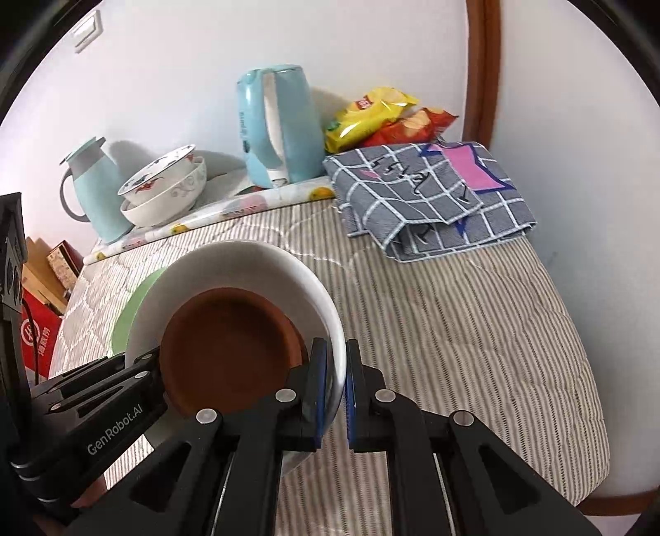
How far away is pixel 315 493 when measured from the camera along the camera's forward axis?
15.8 centimetres

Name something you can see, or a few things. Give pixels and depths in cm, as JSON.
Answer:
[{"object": "brown bowl", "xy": [230, 342], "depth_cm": 11.8}]

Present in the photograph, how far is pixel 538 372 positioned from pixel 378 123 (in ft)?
1.39

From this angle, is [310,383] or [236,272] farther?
[236,272]

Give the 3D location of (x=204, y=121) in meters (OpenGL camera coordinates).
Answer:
(-0.268, 0.329, -0.396)

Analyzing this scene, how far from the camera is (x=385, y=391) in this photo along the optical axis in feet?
0.26

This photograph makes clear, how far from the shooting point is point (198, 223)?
1.197 ft

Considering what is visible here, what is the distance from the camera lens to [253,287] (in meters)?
0.14

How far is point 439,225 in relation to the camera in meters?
0.30

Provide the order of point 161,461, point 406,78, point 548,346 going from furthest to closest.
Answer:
point 406,78 → point 548,346 → point 161,461

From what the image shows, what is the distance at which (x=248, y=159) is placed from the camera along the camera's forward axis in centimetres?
36.9

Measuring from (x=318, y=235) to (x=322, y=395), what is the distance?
10.73 inches

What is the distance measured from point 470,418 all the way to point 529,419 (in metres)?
0.20

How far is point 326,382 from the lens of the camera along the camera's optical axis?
0.10 meters

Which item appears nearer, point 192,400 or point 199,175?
point 192,400

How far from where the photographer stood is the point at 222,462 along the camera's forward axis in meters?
0.06

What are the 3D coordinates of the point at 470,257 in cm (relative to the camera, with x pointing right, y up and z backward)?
(17.1, 2.9, -28.7)

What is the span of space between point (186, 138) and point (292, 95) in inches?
11.21
